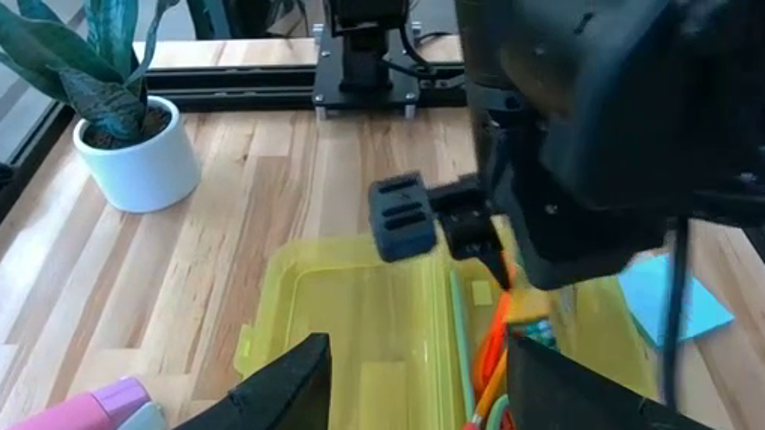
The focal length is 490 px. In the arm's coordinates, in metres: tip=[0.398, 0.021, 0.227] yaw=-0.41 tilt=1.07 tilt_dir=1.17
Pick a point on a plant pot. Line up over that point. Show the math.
Plant pot: pixel (148, 172)
Spot straight below the gripper: below the image
Error right in the image ≈ -0.237 m
Error up in the image ≈ 0.316 m
Image right, in the arm's axes = (cos(yaw), sin(yaw)) = (cos(-0.41), sin(-0.41)) = (0.917, -0.399)
Image up, in the arm's axes = (-sin(yaw), cos(yaw)) = (0.399, 0.917)
Move = error right · image right + error up · image up = -0.237 · (0.917, -0.399) + 0.316 · (0.399, 0.917) = (-0.091, 0.384) m
Target = tip + move = (0.398, 0.021) + (-0.091, 0.384) = (0.307, 0.405) m
Length of the move = √((-0.091)² + 0.384²) = 0.395 m
Lined up before the move (within 0.02 m)? 0.395 ≥ 0.02, so no
